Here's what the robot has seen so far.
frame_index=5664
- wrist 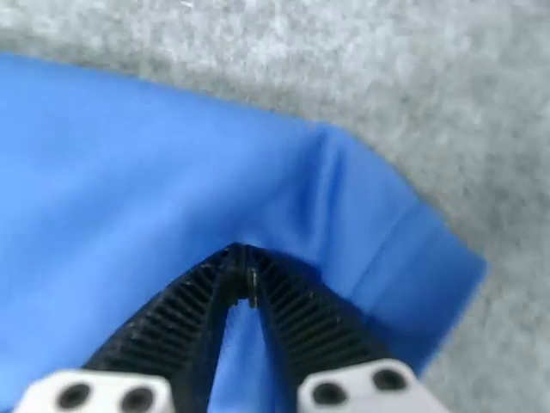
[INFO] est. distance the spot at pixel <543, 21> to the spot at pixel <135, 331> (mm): 129
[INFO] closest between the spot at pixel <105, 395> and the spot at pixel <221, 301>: spot at pixel <105, 395>
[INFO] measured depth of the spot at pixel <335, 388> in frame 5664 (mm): 75
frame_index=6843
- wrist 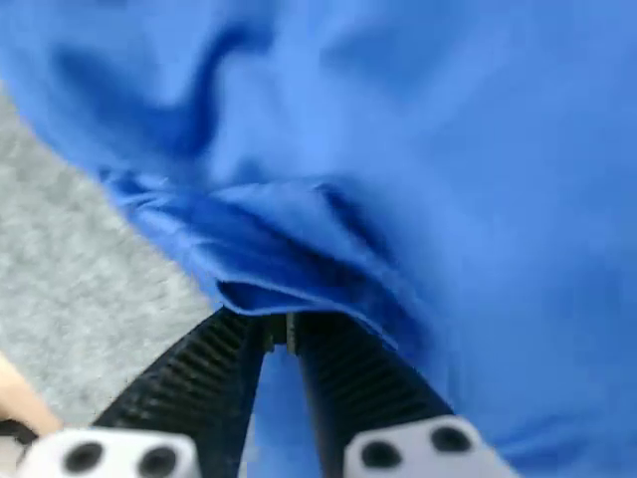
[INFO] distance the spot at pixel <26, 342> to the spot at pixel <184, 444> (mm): 149
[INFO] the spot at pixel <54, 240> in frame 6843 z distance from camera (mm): 157
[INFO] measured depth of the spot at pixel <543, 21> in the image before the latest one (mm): 101
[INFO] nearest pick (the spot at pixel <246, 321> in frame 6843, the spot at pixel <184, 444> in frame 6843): spot at pixel <184, 444> in frame 6843
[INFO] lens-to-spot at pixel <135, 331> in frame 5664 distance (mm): 92
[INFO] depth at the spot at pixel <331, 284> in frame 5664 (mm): 130
